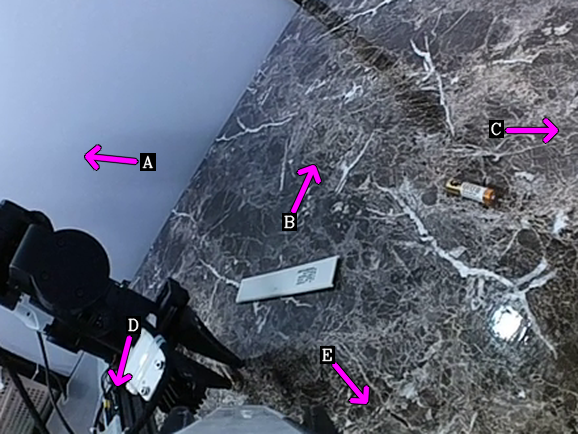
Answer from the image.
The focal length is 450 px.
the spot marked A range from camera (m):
0.80
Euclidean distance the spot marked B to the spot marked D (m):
0.46
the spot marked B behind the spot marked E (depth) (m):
0.21
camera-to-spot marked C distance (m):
0.26
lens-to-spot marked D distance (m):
0.64
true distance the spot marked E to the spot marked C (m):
0.22
